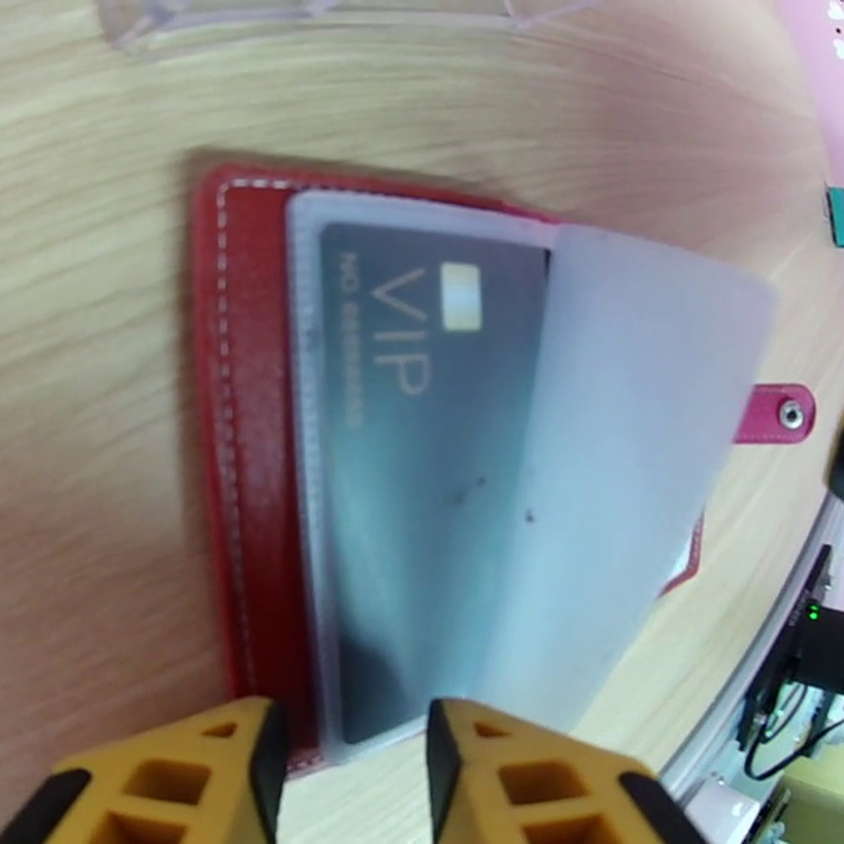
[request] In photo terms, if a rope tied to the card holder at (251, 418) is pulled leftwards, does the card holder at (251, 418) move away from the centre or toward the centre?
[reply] away from the centre
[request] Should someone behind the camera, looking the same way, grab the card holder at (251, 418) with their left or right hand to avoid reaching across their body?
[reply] left
